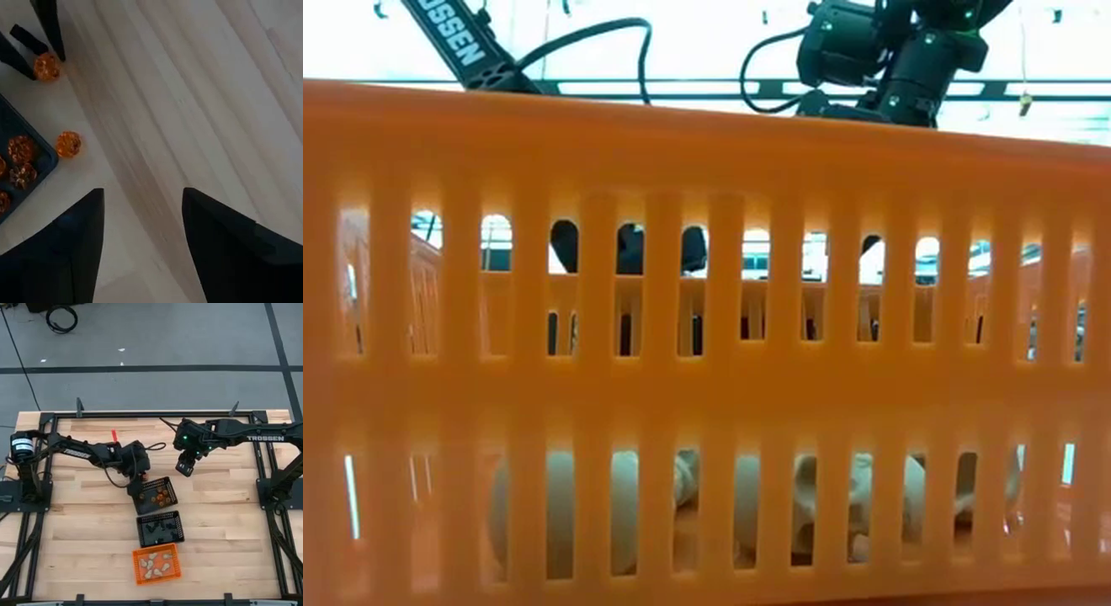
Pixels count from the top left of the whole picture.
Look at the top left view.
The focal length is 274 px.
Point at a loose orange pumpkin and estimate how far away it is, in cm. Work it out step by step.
Location: (46, 65)
Opposite edges: (46, 52), (46, 82)
Size in pixels = 82 - 52 = 30 px
Physical size: about 2.5 cm
Depth = focal length * physical size / size in pixels = 274 * 2.5 / 30 = 22.8 cm
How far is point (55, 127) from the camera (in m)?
0.243
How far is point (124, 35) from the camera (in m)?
0.242
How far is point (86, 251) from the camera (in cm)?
7.4
